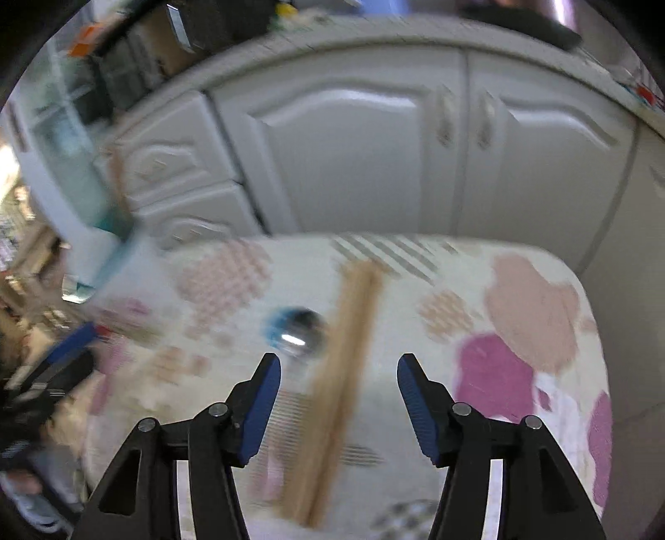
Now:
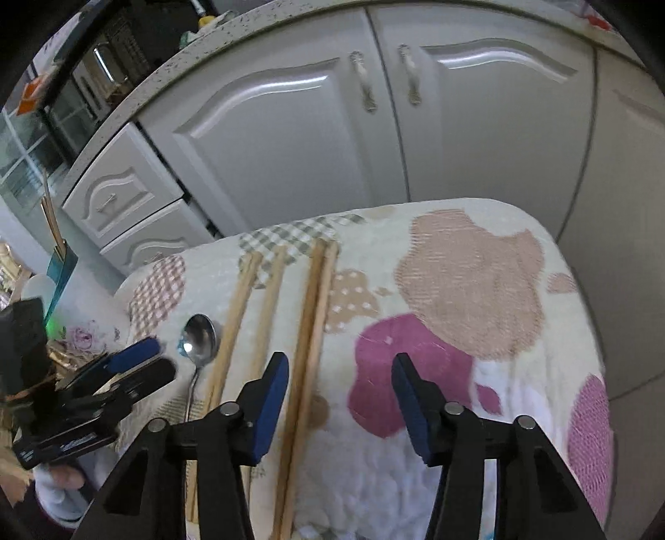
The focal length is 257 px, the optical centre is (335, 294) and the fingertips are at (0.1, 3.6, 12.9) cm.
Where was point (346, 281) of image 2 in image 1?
[445, 300]
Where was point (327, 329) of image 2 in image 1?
[432, 337]
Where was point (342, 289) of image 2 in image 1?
[442, 306]
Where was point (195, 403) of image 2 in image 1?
[287, 396]
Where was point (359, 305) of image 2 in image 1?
[457, 321]
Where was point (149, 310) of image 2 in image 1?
[220, 294]
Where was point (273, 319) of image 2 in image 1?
[378, 324]
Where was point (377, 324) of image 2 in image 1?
[472, 338]
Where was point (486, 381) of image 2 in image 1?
[542, 386]
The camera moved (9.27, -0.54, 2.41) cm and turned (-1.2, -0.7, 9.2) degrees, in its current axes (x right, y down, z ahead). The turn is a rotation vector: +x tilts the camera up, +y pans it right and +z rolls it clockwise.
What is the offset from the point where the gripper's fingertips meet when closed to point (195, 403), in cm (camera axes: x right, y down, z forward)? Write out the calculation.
In image 1: (287, 396)
Lens distortion: too large to triangulate
Depth ≈ 16.5 cm
Right of the camera ≈ -10.9 cm
Down from the camera ≈ 8.5 cm
Offset = (right, down, depth) − fingertips = (-10.9, 8.5, 16.5) − (0.1, 3.6, 12.9) = (-11.0, 4.9, 3.6) cm
Between the fingers? no
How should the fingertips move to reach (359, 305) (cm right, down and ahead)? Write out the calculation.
In image 1: (457, 321)
Lens distortion: too large to triangulate
Depth ≈ 17.3 cm
Right of the camera = (x − centre x) × depth / focal length = (359 − 335) × 17.3 / 257 = 1.6 cm
Down from the camera = (y − centre y) × depth / focal length = (305 − 294) × 17.3 / 257 = 0.7 cm
Offset = (right, down, depth) − fingertips = (1.6, 0.7, 17.3) − (0.1, 3.6, 12.9) = (1.5, -2.9, 4.4) cm
Between the fingers? no
